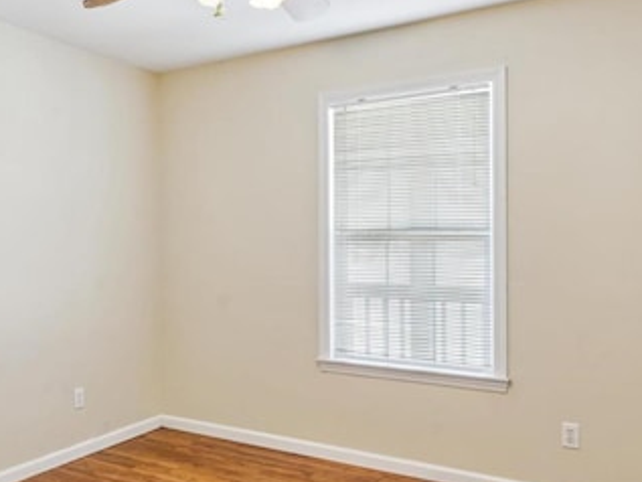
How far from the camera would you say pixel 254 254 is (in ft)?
13.6

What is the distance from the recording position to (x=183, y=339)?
441 centimetres

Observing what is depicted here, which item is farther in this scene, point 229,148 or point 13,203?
point 229,148

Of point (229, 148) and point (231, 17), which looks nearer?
point (231, 17)

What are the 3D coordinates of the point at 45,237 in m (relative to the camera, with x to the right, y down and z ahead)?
(-1.63, -0.02, 3.56)

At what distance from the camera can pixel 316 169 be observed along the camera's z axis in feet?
12.9

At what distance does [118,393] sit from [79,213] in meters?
1.23

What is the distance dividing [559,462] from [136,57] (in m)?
3.37

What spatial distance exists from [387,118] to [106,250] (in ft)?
6.39

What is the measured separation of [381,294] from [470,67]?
4.39ft

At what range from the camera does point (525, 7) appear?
133 inches

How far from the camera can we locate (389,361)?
3769 mm

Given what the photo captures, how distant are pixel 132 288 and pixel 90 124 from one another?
1137mm

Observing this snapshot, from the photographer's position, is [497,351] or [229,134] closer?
[497,351]

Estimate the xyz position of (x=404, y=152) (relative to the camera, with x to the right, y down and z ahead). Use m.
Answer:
(0.45, -0.50, 3.72)

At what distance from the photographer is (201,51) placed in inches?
157

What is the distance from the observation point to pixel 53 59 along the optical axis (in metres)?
3.60

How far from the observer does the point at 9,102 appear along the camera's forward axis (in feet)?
10.9

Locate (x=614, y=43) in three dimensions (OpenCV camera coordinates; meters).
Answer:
(1.35, -0.93, 3.20)

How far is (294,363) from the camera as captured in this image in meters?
4.02

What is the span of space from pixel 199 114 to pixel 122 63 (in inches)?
24.2
